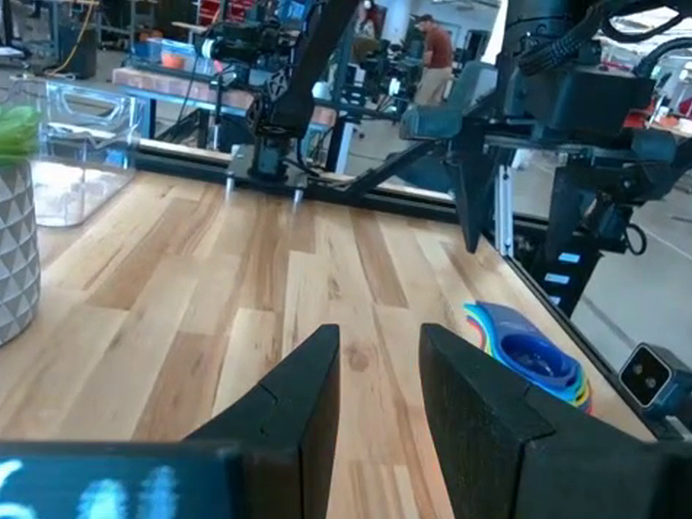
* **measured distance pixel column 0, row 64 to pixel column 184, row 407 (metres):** 4.66
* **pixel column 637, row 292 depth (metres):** 3.13
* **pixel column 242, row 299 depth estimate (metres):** 0.45
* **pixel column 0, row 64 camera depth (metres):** 3.75
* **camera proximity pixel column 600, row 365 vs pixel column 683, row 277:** pixel column 600, row 365
